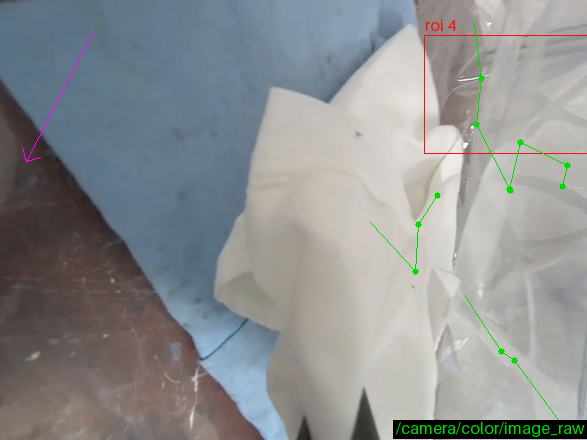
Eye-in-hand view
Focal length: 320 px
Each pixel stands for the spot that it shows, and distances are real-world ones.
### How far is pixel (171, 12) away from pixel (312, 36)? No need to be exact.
Looks like 0.06 meters.

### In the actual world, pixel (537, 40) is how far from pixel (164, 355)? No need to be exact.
0.79 meters

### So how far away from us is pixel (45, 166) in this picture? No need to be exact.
0.11 meters.

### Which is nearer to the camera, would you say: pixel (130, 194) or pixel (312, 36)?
Pixel (130, 194) is the nearer one.

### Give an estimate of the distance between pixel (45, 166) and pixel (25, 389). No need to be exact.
~0.07 meters

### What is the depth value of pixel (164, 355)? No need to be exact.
Somewhere near 0.15 meters.

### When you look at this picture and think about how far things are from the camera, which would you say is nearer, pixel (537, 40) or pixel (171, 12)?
Pixel (171, 12).

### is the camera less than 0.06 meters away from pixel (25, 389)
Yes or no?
No

